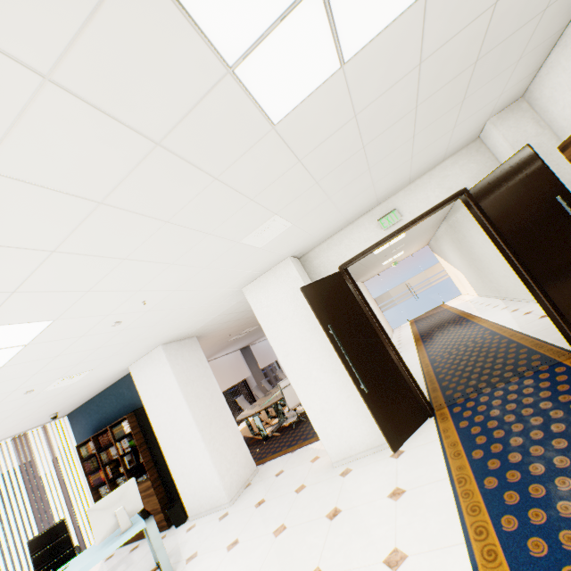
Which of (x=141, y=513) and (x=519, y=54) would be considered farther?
(x=141, y=513)

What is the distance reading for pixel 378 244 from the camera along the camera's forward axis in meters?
4.29

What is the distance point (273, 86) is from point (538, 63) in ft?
10.0

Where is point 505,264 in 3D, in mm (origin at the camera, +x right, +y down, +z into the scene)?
(5281, -503, 6855)

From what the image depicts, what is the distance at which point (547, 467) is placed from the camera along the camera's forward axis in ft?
7.35

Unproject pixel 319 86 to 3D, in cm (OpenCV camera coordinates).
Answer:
(20, -116, 167)

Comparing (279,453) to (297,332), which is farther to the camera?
(279,453)

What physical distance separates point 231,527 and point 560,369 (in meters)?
4.77

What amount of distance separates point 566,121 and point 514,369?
3100 millimetres

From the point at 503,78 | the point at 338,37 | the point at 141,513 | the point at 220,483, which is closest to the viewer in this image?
the point at 338,37

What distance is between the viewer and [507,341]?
17.0ft

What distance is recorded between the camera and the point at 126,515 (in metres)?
3.85

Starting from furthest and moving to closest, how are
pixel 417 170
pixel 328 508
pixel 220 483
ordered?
1. pixel 220 483
2. pixel 417 170
3. pixel 328 508

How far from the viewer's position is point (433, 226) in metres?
9.52

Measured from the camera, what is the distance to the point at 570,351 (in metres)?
3.69

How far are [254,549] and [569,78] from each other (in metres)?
5.86

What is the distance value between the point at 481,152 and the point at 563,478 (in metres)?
3.70

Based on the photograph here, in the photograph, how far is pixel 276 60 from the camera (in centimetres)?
138

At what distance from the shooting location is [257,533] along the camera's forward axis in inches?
140

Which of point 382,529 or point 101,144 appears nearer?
point 101,144

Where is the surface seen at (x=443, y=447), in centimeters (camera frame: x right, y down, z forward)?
(177, 181, 319)

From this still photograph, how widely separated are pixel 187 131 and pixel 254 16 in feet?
1.92

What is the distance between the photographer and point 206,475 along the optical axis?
16.3 feet
